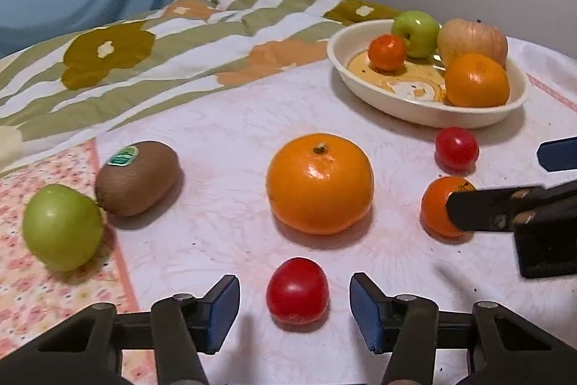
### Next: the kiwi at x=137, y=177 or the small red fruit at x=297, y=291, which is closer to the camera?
The small red fruit

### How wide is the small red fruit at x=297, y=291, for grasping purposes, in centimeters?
3.0 centimeters

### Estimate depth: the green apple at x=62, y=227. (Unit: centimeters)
17.8 centimeters

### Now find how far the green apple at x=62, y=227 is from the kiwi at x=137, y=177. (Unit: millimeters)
56 millimeters

